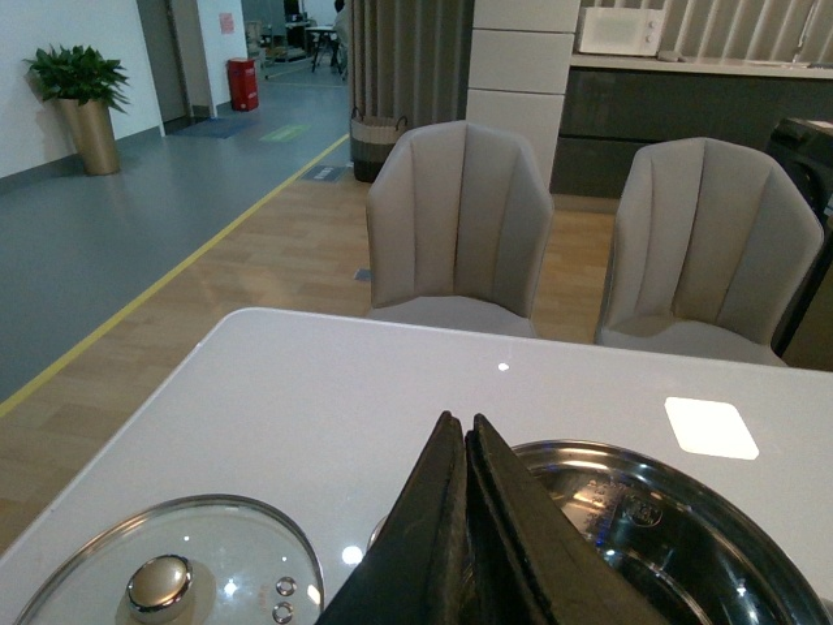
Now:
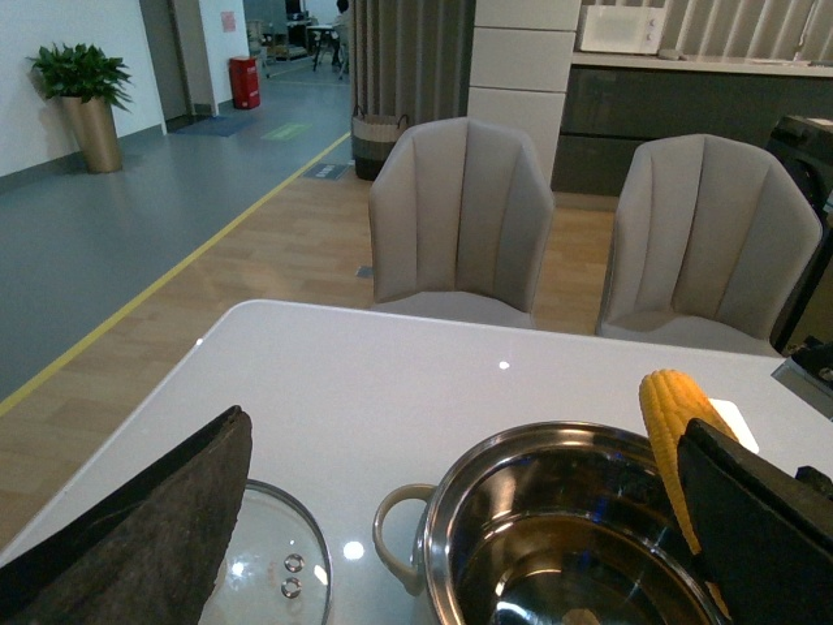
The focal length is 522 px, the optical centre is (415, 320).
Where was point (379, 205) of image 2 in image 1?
[377, 209]
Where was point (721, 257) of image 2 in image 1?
[722, 261]
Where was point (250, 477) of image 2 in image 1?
[240, 493]
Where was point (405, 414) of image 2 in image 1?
[402, 427]
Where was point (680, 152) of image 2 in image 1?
[680, 156]
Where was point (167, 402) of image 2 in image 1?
[158, 415]
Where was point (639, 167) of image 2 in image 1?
[639, 171]
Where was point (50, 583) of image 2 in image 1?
on the gripper
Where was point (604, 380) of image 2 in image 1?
[605, 391]
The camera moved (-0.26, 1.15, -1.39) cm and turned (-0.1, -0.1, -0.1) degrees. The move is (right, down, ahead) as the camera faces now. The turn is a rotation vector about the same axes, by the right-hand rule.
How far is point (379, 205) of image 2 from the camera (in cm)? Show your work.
In image 1: (377, 209)
Lens distortion: small
Corrected for the turn = (377, 209) rotated by (0.1, 0.1, 0.1) degrees = (378, 208)
Disparity in y = 208 - 205 = 3 px, too small to triangulate
Estimated depth ~ 134.7 cm
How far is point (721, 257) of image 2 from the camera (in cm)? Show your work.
In image 1: (722, 261)
Lens distortion: small
Corrected for the turn = (722, 261) rotated by (0.1, 0.1, 0.1) degrees = (723, 261)
Disparity in y = 261 - 257 = 4 px, too small to triangulate
Estimated depth ~ 134.8 cm
